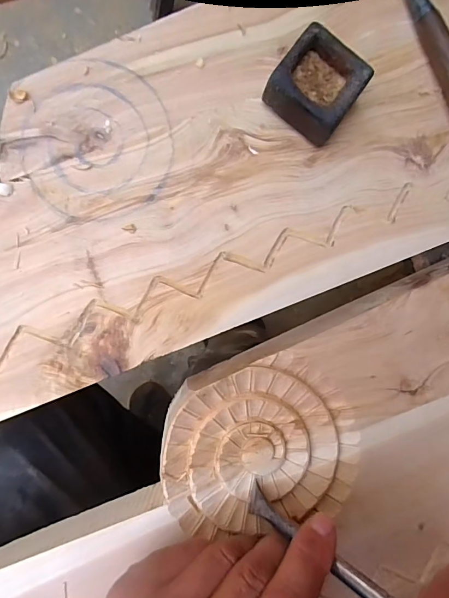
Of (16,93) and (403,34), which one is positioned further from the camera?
(403,34)

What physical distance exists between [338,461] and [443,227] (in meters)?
0.17

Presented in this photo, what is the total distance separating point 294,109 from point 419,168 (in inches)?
3.72

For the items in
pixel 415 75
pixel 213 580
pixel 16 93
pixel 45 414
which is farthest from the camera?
pixel 45 414

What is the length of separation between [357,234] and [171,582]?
0.22 metres

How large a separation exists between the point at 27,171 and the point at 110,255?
0.07 m

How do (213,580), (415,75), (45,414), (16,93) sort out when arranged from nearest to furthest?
(213,580) < (16,93) < (415,75) < (45,414)

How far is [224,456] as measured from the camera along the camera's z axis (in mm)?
236

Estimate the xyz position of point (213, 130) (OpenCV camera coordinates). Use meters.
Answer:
(-0.007, -0.105, 0.239)

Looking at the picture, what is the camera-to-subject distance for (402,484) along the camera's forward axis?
24.8 cm

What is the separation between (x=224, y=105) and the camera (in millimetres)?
240

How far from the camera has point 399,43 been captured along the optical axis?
25.5 cm

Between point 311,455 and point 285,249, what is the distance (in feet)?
0.43

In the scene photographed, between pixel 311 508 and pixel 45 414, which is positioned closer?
pixel 311 508

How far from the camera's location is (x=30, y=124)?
0.23 m

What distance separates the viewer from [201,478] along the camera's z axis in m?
0.24

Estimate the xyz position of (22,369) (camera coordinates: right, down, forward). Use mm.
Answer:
(-118, 41, 224)

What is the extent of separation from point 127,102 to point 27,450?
328 mm

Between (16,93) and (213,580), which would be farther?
(16,93)

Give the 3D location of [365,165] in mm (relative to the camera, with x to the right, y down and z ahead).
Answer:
(91, -86, 247)

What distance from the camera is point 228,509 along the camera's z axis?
23.8 centimetres

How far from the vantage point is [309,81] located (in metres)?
0.23

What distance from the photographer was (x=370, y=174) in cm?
24.7
